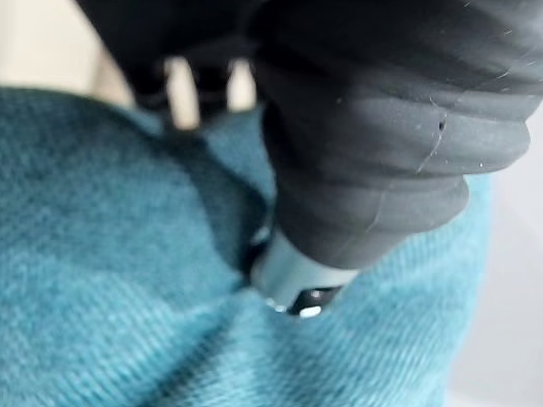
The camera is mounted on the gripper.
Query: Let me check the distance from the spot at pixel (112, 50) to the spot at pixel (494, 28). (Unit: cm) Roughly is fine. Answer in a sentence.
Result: My estimate is 9 cm.
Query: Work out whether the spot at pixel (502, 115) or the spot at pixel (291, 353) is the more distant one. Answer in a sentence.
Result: The spot at pixel (291, 353) is further away.
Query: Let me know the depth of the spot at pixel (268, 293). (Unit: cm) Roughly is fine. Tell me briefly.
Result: About 9 cm.
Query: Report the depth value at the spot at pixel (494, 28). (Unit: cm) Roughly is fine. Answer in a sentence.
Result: It's about 5 cm away.
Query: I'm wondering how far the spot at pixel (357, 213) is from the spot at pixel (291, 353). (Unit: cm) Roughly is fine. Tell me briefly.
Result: approx 5 cm
